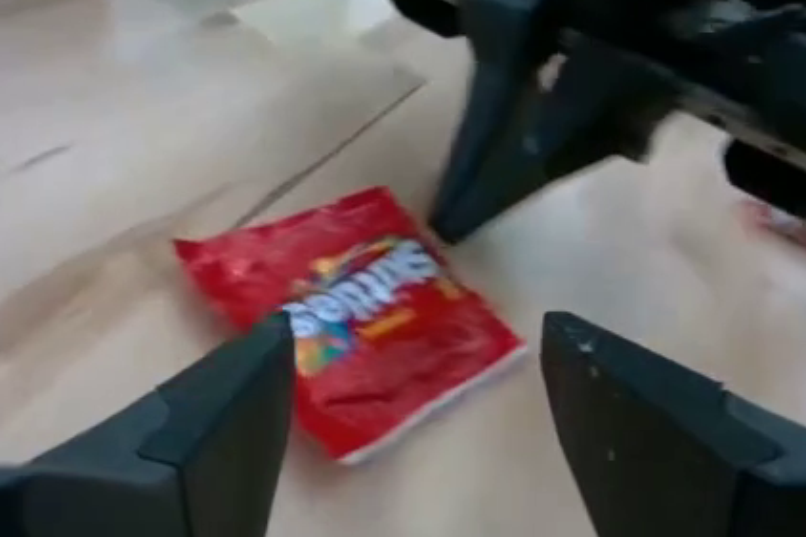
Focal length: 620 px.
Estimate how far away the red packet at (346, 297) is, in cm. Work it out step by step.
Physical span ≈ 6.8 cm
Edge pixels: (286, 218), (432, 410)
Span in pixels = sqrt((432 - 286)^2 + (410 - 218)^2) = 241 px
Distance = focal length * physical span / span in pixels = 620 * 6.8 / 241 = 17.5 cm
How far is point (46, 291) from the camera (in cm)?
14.7
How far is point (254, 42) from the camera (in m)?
0.26
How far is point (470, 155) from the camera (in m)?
0.20
